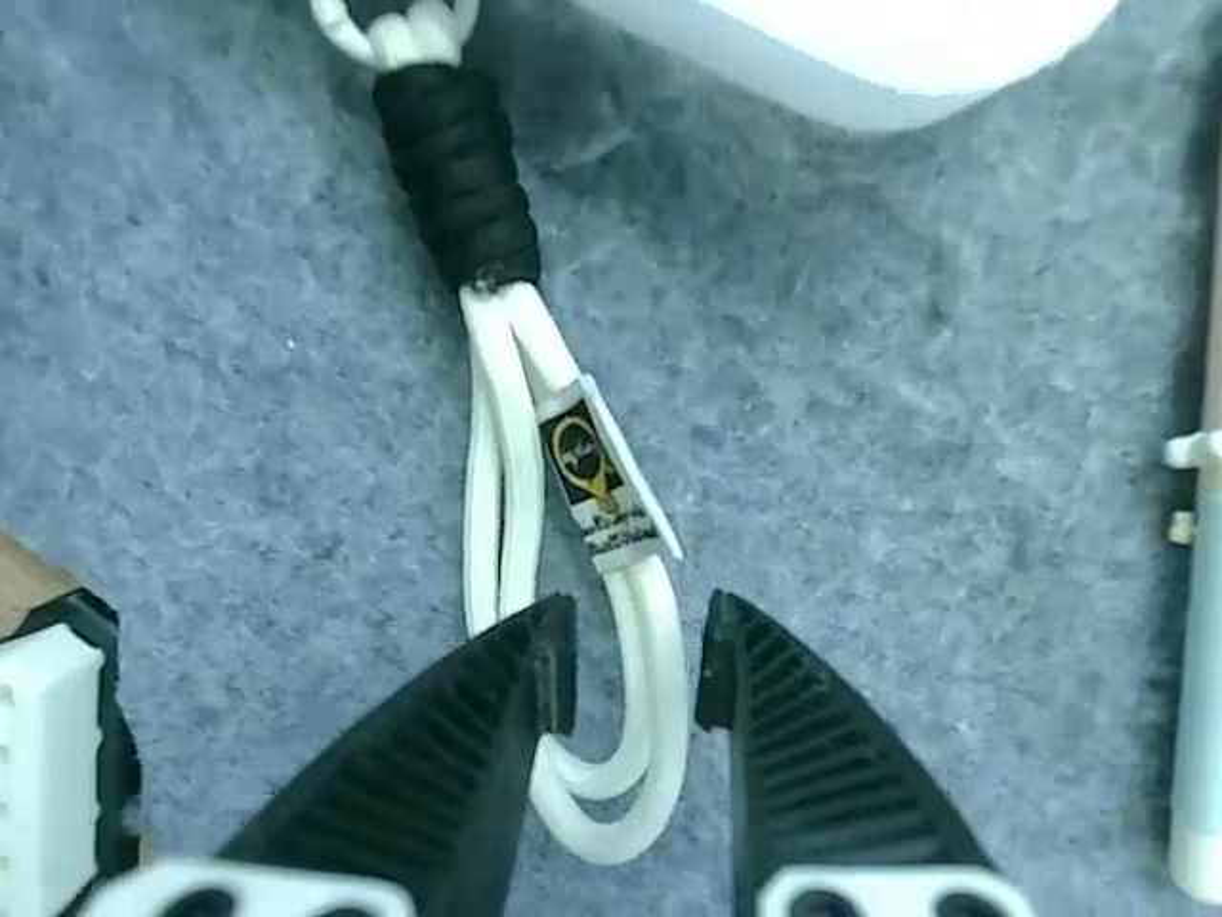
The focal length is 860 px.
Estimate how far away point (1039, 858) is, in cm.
14.8
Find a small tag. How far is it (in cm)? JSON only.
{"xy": [613, 505], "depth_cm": 12.7}
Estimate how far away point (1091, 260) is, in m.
0.127
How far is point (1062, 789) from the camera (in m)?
0.145
